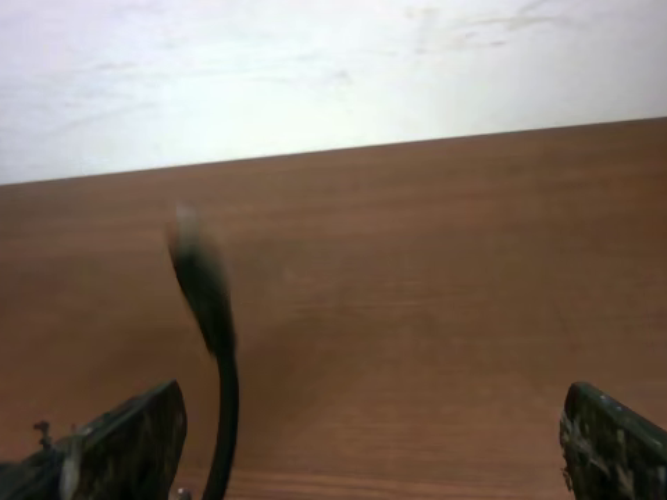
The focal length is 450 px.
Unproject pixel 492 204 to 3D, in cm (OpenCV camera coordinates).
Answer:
(16.9, -4.8, 46.6)

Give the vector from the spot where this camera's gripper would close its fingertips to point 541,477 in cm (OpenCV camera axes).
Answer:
(13.3, 12.0, 20.0)

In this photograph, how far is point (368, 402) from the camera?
1.174 feet

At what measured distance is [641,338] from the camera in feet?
1.112

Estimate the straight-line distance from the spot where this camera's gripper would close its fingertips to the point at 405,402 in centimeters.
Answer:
27.5

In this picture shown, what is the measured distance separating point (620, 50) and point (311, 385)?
1.509 feet

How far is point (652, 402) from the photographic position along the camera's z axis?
12.10 inches

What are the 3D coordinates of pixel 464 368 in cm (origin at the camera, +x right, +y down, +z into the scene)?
(10.7, 9.6, 35.8)

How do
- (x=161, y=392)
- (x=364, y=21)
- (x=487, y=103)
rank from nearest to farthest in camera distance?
(x=161, y=392)
(x=364, y=21)
(x=487, y=103)

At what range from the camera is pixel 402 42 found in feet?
1.545

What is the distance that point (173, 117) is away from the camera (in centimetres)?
57.5

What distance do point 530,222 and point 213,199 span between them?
37.1 cm

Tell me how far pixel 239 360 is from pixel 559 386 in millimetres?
268

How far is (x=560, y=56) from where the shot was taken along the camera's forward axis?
0.460 metres

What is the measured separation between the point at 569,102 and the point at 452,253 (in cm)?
24.2

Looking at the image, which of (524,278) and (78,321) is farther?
(78,321)

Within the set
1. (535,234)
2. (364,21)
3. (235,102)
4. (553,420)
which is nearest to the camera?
(553,420)

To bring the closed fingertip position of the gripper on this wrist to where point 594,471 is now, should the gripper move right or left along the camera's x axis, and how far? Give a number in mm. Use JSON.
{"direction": "right", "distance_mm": 41}

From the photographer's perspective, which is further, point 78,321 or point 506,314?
point 78,321

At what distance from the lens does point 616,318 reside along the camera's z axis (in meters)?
0.354

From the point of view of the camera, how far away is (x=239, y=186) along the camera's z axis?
57.5cm

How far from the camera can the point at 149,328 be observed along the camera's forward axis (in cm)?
45.8

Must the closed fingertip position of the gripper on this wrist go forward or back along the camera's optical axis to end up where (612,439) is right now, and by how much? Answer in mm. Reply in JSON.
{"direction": "back", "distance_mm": 20}

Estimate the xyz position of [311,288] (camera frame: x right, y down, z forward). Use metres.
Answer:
(-0.020, 0.037, 0.447)

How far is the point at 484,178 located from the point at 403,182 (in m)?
0.091

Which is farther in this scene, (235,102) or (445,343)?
(235,102)

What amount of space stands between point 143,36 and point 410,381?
0.451 metres
